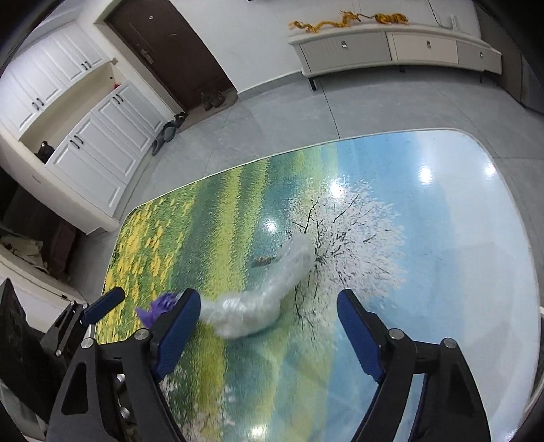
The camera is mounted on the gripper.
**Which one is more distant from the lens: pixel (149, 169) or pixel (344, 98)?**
Pixel (149, 169)

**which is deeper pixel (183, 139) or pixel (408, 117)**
Pixel (183, 139)

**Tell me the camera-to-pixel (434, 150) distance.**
About 14.2 cm

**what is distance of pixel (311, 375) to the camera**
About 11.6 cm

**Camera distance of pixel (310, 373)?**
About 11.8 cm

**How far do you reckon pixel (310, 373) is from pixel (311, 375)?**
About 0.2 cm

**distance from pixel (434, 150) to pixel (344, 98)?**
About 118.9 cm

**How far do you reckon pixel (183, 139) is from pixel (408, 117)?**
About 182.6 cm

